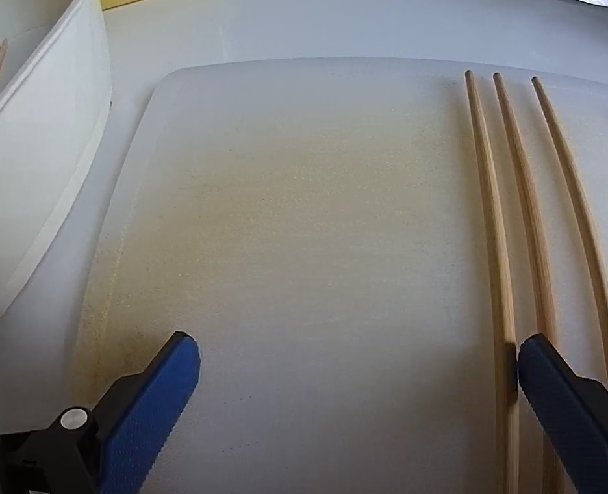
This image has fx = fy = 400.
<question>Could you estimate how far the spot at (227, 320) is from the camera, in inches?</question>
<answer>5</answer>
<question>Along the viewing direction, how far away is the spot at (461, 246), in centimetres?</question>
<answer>13</answer>
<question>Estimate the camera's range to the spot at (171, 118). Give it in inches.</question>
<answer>7</answer>
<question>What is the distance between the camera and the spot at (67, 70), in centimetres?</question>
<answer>13</answer>
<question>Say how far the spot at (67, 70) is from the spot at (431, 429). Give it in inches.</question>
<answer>7</answer>
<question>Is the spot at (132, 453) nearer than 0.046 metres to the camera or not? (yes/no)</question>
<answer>no</answer>
